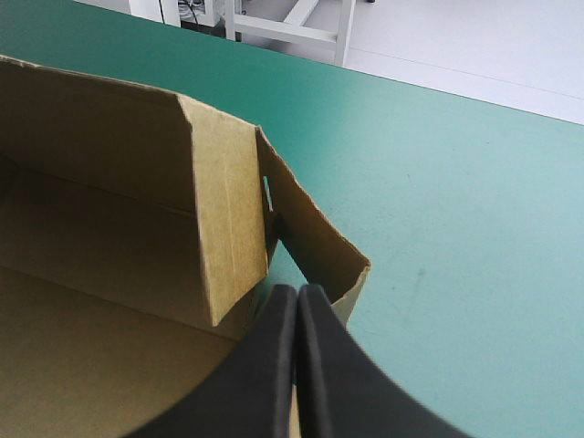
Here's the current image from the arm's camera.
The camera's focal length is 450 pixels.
Out of the point at 50,57 and the point at 559,186, closest to the camera is the point at 559,186.
From where the picture was taken, the point at 526,417 is about 364 mm away.
The distance separating the point at 350,88 and the point at 50,57 is roughly 460 mm.
Measured from the camera, the farther of the point at 349,219 and the point at 350,88 is the point at 350,88.
